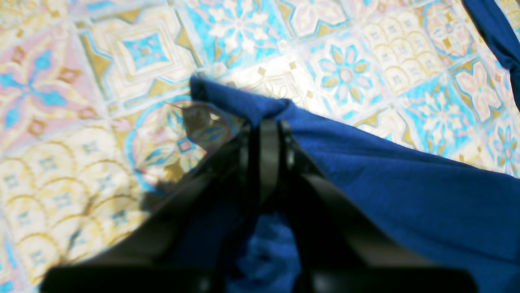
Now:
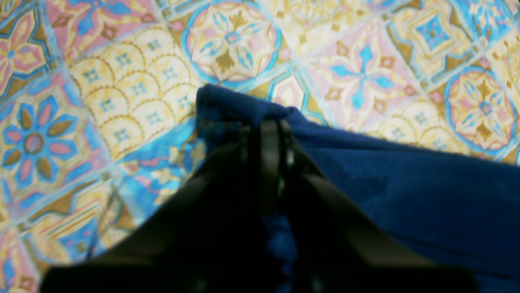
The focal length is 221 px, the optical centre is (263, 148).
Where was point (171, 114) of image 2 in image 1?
[99, 234]
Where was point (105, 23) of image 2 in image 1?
[31, 115]
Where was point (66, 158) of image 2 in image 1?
out of view
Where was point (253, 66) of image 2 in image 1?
hidden
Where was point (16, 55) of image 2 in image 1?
out of view
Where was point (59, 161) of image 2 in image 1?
out of view
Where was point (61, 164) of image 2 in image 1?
out of view
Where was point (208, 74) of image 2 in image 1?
[152, 186]
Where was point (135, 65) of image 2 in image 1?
[63, 170]
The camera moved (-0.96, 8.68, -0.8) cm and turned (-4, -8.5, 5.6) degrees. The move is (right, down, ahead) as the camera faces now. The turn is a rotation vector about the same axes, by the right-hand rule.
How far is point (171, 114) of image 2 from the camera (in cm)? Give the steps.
In image 1: (99, 234)
Lens distortion: small
Corrected for the turn = (99, 234) rotated by (4, 8.5, -5.6) degrees = (155, 222)
Disparity in y = 222 − 114 = 108 px
Pixels from centre = 222 − 148 = 74 px
Depth = (focal length × move down − pixels from centre × move ahead) ÷ disparity = (221 × 8.68 − 74 × (-0.8)) ÷ 108 = (1918.28 − (-59.2)) ÷ 108 = 1977.48 ÷ 108 = 18.3 cm
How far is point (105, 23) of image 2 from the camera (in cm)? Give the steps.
In image 1: (31, 115)
Lens distortion: too large to triangulate
Depth by eye ≈ 18.8 cm
